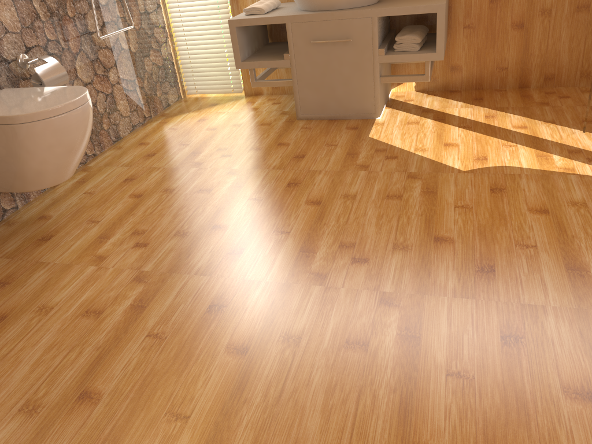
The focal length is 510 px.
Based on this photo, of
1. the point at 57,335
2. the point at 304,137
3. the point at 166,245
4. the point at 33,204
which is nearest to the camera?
the point at 57,335

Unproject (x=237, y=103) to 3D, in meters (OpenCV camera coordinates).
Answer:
(-0.38, -0.79, 3.39)

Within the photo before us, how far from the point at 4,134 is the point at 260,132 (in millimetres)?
1334

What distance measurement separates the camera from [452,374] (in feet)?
4.06

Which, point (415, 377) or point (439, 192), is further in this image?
point (439, 192)

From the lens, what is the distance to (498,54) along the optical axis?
9.68 feet

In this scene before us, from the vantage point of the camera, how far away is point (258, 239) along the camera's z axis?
6.15 ft

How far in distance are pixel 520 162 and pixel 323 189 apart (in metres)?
0.84

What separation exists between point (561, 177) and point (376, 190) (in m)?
0.72

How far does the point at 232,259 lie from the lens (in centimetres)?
178

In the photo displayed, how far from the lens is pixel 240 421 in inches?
46.8

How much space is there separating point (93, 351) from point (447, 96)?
2.43m

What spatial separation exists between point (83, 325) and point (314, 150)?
4.62ft

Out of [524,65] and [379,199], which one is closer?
[379,199]

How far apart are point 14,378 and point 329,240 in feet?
3.43

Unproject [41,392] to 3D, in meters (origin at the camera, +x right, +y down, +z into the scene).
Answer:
(-0.66, 0.44, 1.34)

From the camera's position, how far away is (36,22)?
234 centimetres

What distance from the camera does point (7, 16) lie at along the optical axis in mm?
2192

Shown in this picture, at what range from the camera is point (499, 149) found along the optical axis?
2313mm

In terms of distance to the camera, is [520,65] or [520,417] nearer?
[520,417]

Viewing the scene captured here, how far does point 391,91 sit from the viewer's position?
3231 millimetres

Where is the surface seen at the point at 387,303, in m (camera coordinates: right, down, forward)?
(0.27, 0.24, 1.49)

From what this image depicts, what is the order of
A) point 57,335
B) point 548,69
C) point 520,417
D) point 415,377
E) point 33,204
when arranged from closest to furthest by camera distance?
point 520,417
point 415,377
point 57,335
point 33,204
point 548,69
